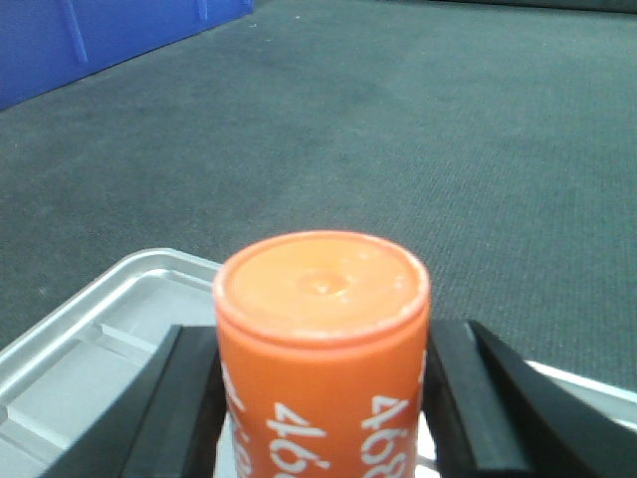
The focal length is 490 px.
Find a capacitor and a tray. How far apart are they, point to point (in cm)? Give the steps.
Capacitor: at (324, 299), depth: about 8.6 cm
Tray: at (91, 339), depth: about 19.2 cm
Offset across the image: about 9.4 cm
Depth offset = 19.2 - 8.6 = 10.6 cm
Total distance = sqrt(offset across the image^2 + depth offset^2) = sqrt(9.4^2 + 10.6^2) = 14.2 cm
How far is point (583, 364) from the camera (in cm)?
18.2
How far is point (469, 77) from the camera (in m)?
0.456
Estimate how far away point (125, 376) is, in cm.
17.7
